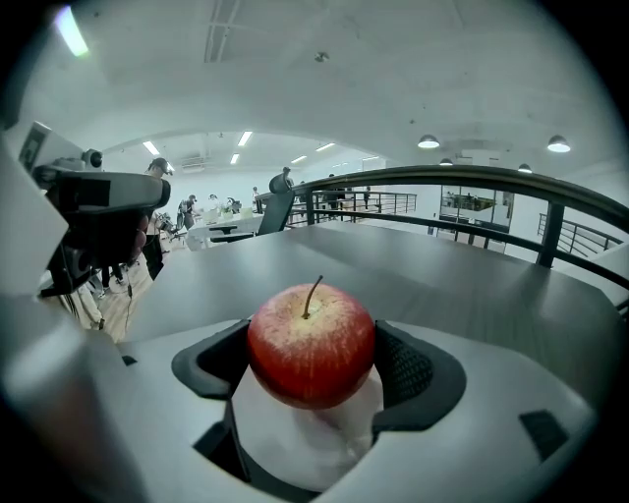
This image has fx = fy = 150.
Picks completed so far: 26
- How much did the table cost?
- I can't tell the table's price from the photo.
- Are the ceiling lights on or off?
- On
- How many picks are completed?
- 26 picks have been completed so far.
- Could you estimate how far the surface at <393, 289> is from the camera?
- The camera sees the surface at <393, 289> at a depth of 223 mm.
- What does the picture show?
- A gripper's dark fingers are around a red fruit above a grey table, in a large white room with people and railings in the background.
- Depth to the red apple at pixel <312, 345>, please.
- From the viewpoint of this photo, the red apple at pixel <312, 345> is 67 mm away.
